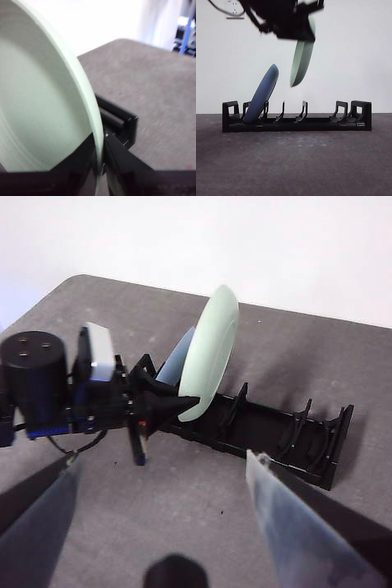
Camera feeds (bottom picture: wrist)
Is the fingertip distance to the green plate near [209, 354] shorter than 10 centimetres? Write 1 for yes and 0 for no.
0

